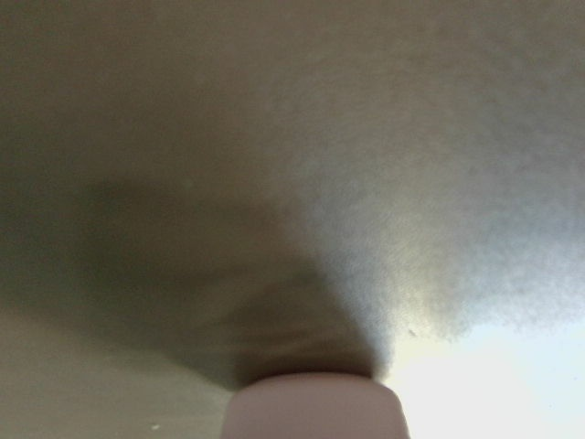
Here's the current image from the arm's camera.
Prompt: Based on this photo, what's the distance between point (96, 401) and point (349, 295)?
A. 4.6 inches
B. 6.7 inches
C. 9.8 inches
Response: A

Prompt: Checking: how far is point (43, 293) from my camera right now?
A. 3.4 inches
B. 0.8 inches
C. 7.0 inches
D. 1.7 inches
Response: A

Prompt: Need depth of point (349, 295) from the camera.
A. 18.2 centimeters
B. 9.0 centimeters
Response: B

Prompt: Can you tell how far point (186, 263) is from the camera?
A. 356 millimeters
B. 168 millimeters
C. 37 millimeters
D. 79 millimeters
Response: D

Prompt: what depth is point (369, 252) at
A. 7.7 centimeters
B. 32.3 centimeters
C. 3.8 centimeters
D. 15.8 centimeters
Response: A

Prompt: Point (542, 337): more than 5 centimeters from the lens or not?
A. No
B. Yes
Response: B

